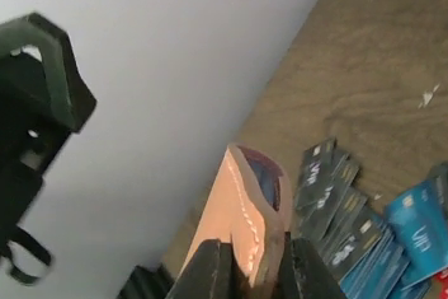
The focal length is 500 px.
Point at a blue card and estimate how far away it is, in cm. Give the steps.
Position in the image: (416, 219)
Edges: (399, 240), (446, 222)
Span in the image = sqrt((446 - 399)**2 + (240 - 222)**2) = 50 px
Actual span ~ 4.4 cm
Distance = focal length * actual span / span in the image = 500 * 4.4 / 50 = 44.0 cm
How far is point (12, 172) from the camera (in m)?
0.222
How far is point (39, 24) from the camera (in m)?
0.175
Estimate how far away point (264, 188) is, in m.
0.100
